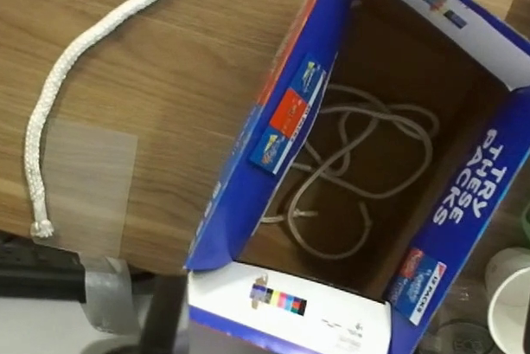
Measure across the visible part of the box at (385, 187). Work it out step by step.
Actual size ≈ 16.9 cm
Endpoints: (252, 110), (476, 240)
Size in pixels = sqrt((476 - 252)^2 + (240 - 110)^2) = 259 px
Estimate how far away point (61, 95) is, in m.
0.638
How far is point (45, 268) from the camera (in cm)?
60.4
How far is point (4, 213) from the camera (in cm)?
66.9
